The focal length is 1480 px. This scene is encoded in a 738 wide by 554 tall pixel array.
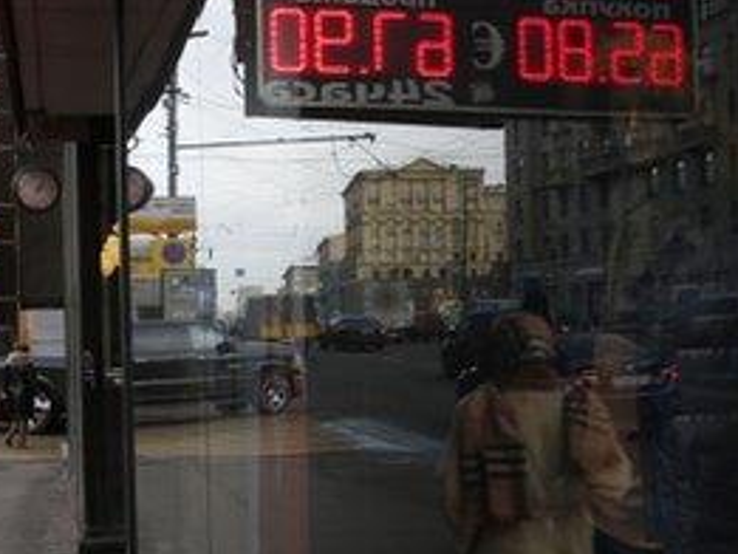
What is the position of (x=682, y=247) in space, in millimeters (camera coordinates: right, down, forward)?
(321, -29, 1564)

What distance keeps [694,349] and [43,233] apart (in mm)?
15098

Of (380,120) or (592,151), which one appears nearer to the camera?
(592,151)

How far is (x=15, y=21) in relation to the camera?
21.7 feet

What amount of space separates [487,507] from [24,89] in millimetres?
7359

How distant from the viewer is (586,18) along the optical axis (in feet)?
5.53

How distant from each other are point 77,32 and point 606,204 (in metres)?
5.68

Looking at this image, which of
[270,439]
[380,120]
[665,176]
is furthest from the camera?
[270,439]

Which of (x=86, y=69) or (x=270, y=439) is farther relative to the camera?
(x=86, y=69)

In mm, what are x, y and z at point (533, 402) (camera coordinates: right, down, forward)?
(205, 159, 1880)

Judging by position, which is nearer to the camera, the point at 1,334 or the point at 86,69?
the point at 86,69

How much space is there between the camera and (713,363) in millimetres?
1556

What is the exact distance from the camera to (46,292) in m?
16.5

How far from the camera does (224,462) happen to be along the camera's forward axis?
12.2 feet

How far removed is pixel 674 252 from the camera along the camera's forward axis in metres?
1.57

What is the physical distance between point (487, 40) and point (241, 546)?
6.45ft

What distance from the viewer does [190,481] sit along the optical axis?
4332mm

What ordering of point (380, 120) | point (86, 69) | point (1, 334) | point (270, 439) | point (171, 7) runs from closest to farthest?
point (380, 120), point (270, 439), point (171, 7), point (86, 69), point (1, 334)

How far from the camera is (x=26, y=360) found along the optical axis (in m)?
19.0

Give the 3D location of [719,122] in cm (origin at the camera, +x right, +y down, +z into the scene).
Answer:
(35, -15, 155)

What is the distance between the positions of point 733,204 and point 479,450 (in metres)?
0.63

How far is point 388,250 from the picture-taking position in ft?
7.28

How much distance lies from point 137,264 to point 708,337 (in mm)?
3067
